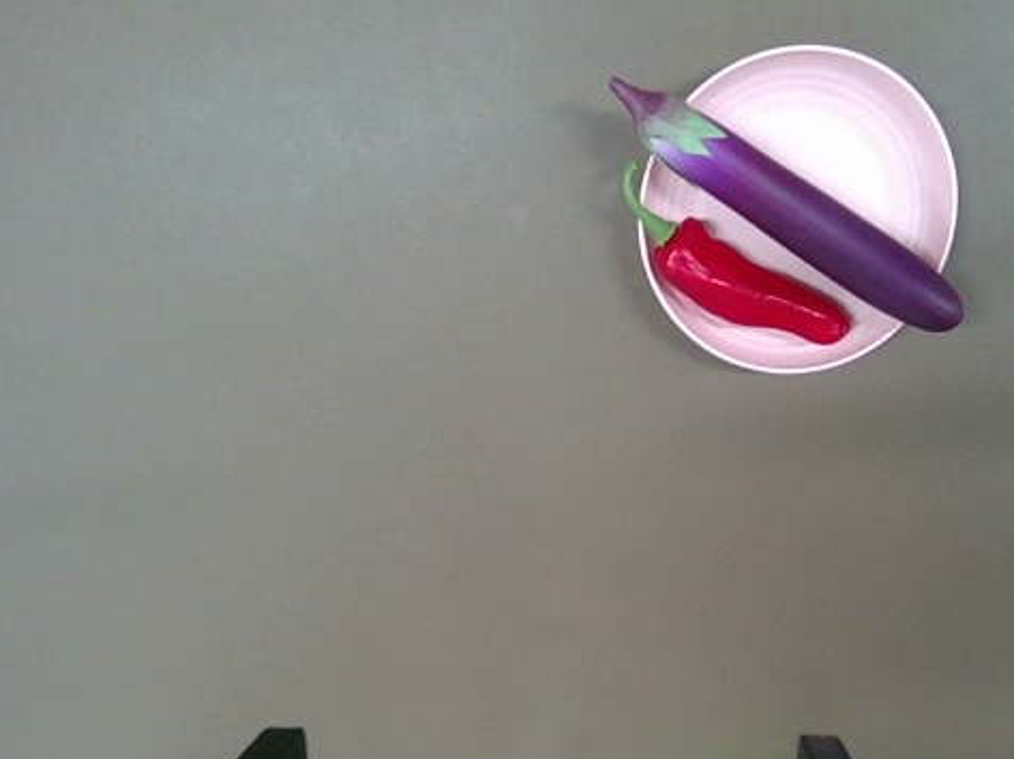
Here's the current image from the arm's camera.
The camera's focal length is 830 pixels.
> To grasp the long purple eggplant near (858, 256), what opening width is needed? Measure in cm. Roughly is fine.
Just about 4cm.
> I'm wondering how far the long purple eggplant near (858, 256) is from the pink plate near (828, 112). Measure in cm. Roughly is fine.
approx 10cm
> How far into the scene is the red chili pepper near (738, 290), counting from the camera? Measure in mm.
Roughly 523mm.
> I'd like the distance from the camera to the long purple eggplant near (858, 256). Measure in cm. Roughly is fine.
Looks like 49cm.
